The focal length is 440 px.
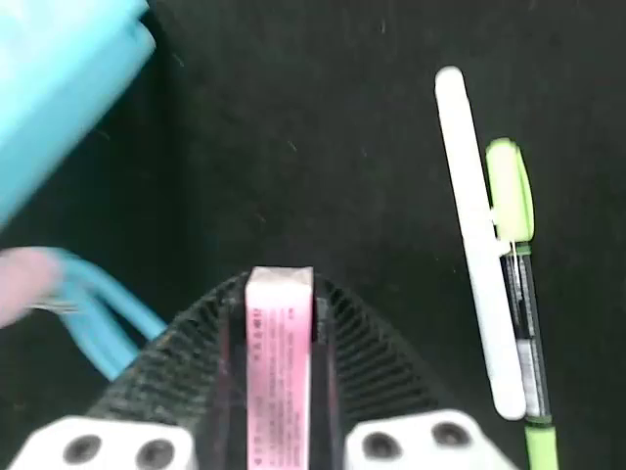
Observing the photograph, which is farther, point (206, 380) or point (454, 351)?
point (454, 351)

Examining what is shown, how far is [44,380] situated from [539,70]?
24.6 cm

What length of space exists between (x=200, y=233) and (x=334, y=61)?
0.096m

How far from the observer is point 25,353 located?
7.06 inches

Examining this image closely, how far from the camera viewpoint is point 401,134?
0.192 meters

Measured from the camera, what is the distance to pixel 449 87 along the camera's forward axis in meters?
0.194

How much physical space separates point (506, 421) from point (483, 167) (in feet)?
0.341

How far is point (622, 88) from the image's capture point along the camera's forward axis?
0.196 metres

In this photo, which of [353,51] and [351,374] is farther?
[353,51]

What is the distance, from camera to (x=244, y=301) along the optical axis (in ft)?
0.395

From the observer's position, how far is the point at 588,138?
19.3cm

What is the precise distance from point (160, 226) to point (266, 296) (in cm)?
8.7

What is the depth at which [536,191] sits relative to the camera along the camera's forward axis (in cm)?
19.0

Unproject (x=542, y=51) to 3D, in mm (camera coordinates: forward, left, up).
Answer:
(198, -104, 80)

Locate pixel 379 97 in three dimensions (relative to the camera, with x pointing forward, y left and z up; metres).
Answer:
(0.194, -0.031, 0.058)

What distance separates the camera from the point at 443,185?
190mm

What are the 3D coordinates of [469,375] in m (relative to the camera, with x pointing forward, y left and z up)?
(0.180, -0.065, -0.059)

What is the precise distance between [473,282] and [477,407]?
1.99 inches

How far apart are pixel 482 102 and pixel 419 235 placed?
66 millimetres

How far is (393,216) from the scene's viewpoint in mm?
188
